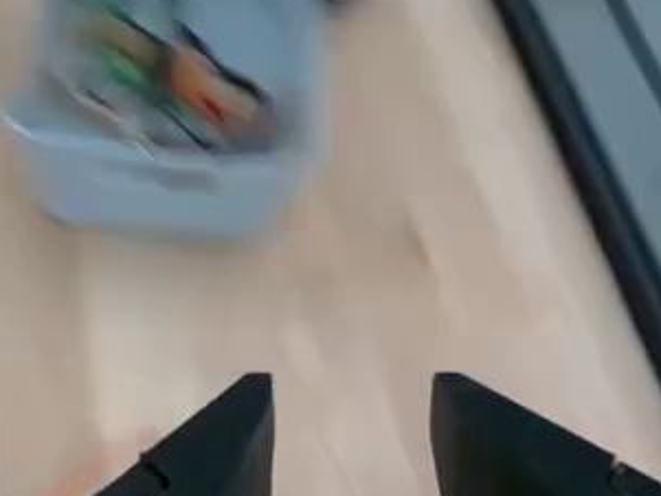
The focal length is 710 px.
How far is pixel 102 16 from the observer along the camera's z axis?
15.91 inches

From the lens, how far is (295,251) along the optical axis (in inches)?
15.10

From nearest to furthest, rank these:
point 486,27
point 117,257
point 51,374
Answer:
1. point 51,374
2. point 117,257
3. point 486,27

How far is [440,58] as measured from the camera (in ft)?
1.578

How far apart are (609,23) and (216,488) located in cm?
210.4

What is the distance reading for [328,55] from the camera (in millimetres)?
455

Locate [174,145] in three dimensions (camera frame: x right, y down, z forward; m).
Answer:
(-0.087, -0.056, 0.391)

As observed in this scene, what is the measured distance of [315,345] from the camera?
0.362 meters

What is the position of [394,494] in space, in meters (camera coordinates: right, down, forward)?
(0.030, 0.118, 0.337)

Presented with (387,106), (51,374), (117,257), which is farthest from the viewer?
(387,106)

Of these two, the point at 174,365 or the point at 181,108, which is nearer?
the point at 174,365

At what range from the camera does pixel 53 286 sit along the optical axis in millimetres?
338

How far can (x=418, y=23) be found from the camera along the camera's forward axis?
0.491 metres

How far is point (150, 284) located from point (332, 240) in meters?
0.103

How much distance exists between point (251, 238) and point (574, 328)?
189mm

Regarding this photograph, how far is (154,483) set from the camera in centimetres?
6.7

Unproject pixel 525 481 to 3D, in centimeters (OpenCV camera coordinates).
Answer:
(2.0, 2.4, 7.4)

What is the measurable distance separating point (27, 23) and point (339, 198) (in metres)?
0.208

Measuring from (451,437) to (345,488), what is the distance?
252 millimetres

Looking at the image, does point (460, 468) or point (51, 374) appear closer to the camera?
point (460, 468)

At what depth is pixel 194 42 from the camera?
1.361 ft

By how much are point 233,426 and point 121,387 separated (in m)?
0.260

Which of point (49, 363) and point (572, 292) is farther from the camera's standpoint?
point (572, 292)
